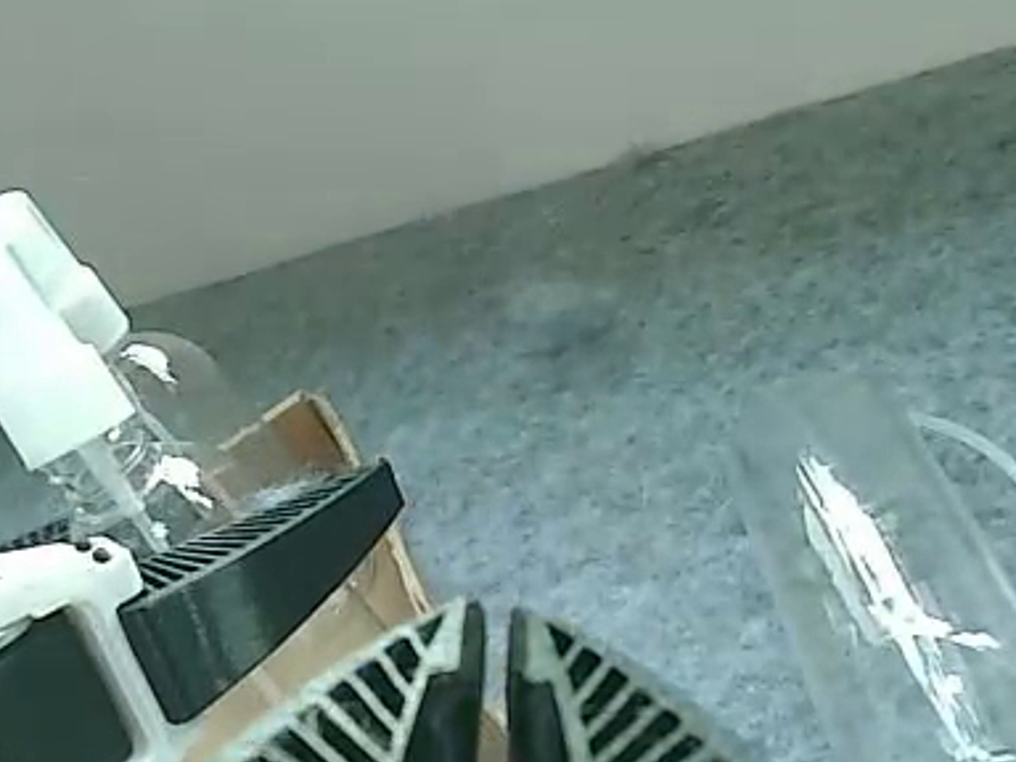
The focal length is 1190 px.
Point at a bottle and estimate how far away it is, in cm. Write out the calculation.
Pixel: (133, 482)
Edge pixels: (13, 443), (111, 376)
Size in pixels = √((111 - 13)² + (443 - 376)²) = 119 px
True size ≈ 2.2 cm
Depth = focal length × true size / size in pixels = 1190 × 2.2 / 119 = 22.0 cm
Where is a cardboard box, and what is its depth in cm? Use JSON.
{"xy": [379, 599], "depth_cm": 34.0}
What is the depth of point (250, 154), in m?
0.567
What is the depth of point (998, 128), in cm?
36.9
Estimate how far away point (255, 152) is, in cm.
56.4
